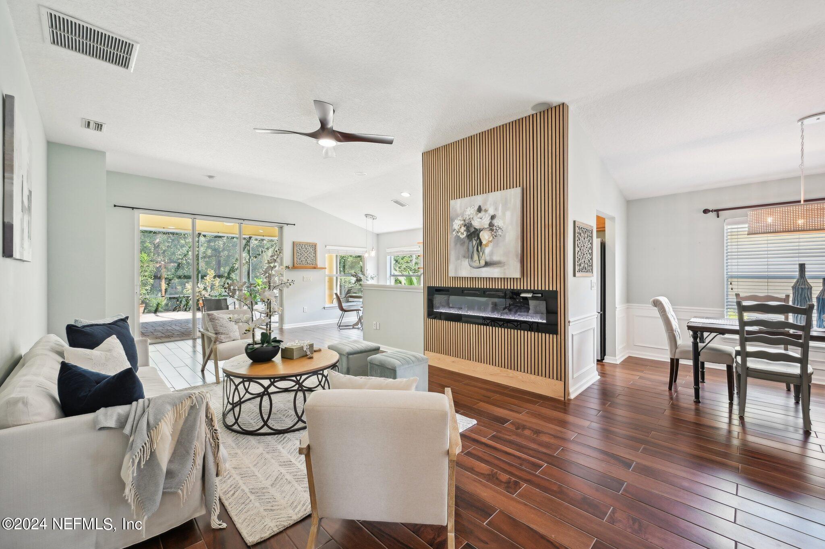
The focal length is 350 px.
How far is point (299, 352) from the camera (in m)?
3.006
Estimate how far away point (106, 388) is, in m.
1.548
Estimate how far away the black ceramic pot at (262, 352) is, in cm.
283.2
